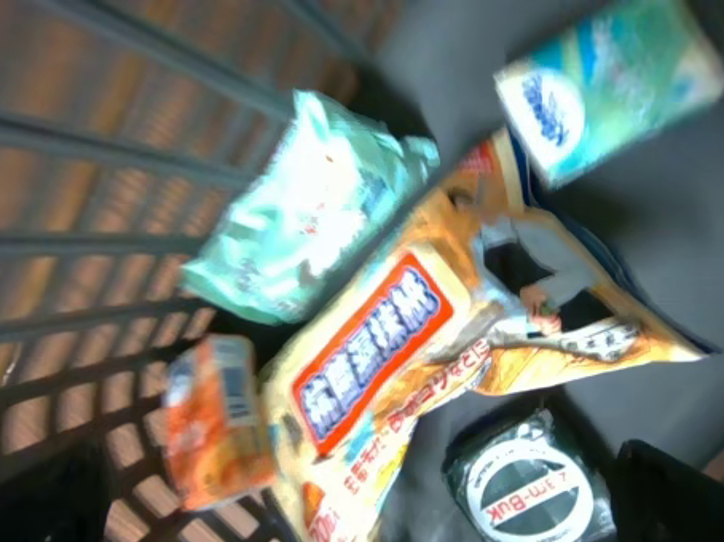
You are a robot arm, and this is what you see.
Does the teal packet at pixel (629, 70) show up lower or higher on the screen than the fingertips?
Higher.
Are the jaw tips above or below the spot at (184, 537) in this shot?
Above.
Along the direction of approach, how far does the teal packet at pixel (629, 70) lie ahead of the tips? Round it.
~15 cm.
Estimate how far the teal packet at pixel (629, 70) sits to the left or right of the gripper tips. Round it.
Right: 11 cm.
